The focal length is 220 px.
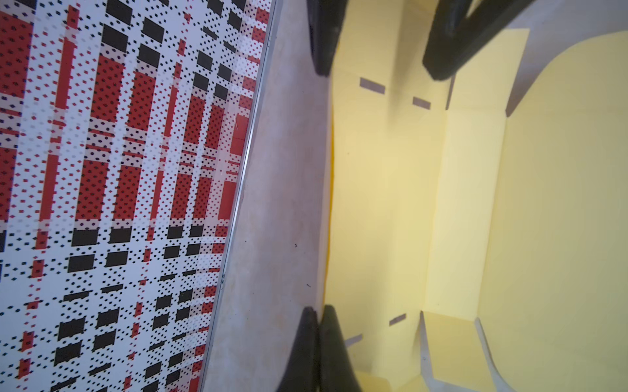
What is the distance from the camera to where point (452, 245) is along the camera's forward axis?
16.2 cm

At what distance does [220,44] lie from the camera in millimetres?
356

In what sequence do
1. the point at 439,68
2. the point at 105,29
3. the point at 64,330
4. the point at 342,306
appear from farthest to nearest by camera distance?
1. the point at 64,330
2. the point at 105,29
3. the point at 342,306
4. the point at 439,68

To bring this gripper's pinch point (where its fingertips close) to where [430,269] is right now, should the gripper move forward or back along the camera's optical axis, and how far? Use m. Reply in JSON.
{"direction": "forward", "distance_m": 0.070}

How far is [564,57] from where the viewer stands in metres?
0.14

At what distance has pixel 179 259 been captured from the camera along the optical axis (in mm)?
371

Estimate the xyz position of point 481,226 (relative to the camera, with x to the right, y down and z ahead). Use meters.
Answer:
(0.117, 0.022, 0.159)

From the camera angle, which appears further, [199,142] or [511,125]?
[199,142]

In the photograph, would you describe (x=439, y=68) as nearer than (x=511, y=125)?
Yes

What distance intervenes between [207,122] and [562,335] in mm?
446

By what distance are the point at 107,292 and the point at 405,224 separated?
15.48 inches

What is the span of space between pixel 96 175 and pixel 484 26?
383mm

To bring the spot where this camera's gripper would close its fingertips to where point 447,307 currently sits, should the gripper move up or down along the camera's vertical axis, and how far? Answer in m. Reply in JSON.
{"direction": "down", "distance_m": 0.028}

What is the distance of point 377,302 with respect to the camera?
0.13 meters

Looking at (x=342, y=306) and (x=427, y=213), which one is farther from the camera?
(x=427, y=213)

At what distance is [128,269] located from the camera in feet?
1.04

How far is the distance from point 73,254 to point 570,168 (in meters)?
0.48

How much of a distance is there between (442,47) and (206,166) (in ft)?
1.25

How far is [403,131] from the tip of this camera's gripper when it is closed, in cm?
10.5

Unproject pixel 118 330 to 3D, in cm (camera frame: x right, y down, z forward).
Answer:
(-28.9, 18.5, 31.9)

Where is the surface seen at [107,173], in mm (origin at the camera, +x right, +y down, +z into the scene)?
(-266, -24, 278)

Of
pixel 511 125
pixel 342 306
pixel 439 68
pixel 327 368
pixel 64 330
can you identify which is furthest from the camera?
pixel 64 330

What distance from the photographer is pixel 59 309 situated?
0.27 m

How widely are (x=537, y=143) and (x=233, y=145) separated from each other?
1.308ft

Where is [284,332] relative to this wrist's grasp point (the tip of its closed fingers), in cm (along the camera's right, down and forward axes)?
(-4.3, 11.6, 19.0)

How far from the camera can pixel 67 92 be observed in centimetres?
24.0

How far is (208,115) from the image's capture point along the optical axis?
1.199 ft
